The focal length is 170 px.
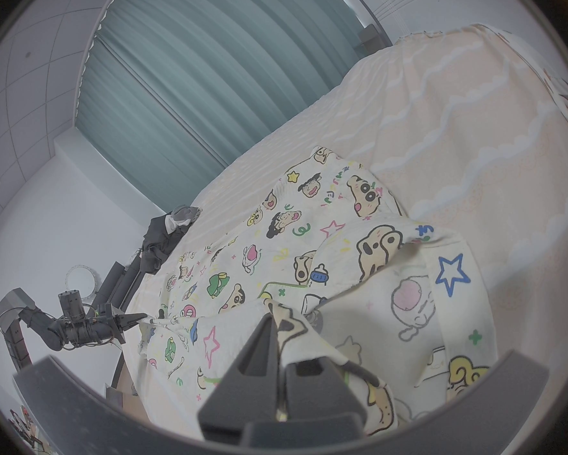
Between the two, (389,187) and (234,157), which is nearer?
(389,187)

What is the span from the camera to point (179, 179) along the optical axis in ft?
6.056

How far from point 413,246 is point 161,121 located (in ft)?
6.993

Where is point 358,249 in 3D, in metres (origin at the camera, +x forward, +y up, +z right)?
(0.127, -0.017, 0.060)

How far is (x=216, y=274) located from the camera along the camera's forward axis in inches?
10.63

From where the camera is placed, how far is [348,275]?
0.126m

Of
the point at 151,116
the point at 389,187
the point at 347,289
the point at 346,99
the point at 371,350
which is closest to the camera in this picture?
the point at 371,350

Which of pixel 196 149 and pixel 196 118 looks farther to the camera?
pixel 196 149

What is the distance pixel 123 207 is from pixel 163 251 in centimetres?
212.4

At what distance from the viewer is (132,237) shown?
1.903 m

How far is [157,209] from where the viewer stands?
2.211 meters

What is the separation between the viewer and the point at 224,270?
27.0cm

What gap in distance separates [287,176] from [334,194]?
0.377ft

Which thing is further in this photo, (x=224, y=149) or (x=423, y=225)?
(x=224, y=149)

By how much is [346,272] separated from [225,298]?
175mm

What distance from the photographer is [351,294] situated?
0.398 ft

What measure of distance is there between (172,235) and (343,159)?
861mm

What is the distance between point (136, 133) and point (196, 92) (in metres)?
0.994

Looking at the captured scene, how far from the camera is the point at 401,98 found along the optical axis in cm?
18.0

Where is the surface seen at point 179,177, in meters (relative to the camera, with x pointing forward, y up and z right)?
(1.819, 0.632, -1.316)

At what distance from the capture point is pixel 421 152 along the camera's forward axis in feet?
0.476

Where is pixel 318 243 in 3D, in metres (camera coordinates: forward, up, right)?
(0.181, -0.018, 0.038)

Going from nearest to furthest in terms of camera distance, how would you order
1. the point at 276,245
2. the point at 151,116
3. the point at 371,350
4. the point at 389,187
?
the point at 371,350 < the point at 389,187 < the point at 276,245 < the point at 151,116
